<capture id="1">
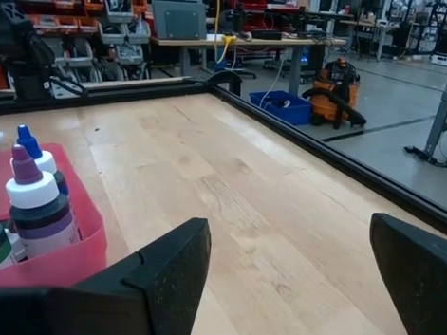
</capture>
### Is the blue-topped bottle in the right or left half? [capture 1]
left

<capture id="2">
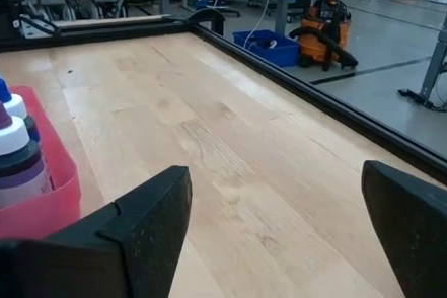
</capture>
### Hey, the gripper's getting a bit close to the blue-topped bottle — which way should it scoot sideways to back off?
right

